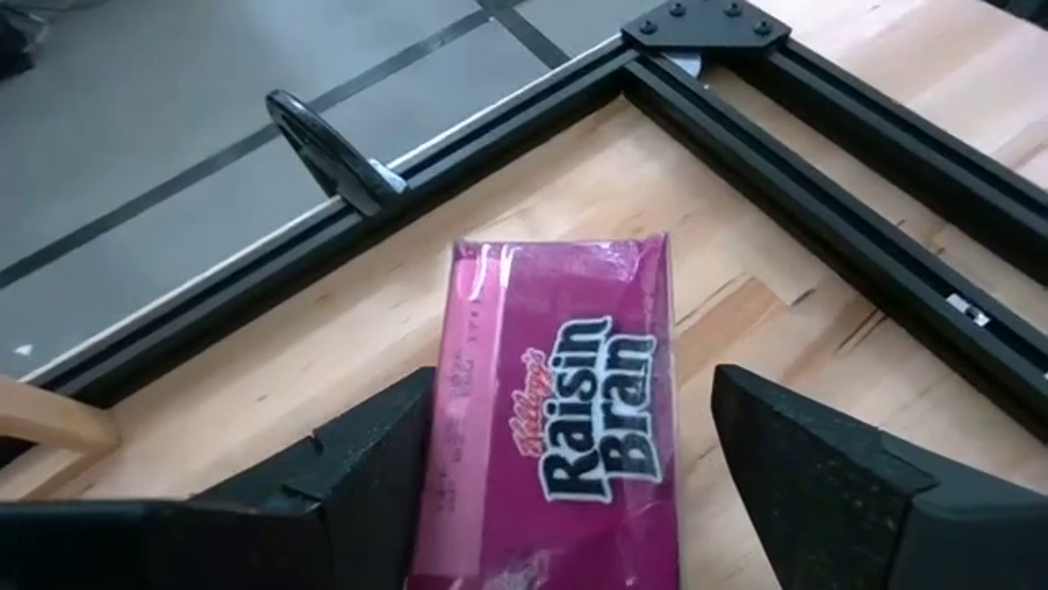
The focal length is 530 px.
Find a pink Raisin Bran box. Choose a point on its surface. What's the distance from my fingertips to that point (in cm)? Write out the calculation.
Where the fingertips would meet: pixel (587, 387), depth ≈ 10.9 cm
Pink Raisin Bran box: pixel (557, 412), depth ≈ 9.1 cm
Forward = object depth - fingertip depth = 9.1 - 10.9 = -1.8 cm
Right of the fingertips ≈ -0.7 cm
Down from the fingertips ≈ 0.1 cm
Total distance = √(forward² + right² + down²) = √((-1.8)² + (-0.7)² + 0.1²) = 1.9 cm
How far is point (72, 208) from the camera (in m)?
1.571
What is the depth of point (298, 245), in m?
0.256
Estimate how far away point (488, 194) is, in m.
0.273
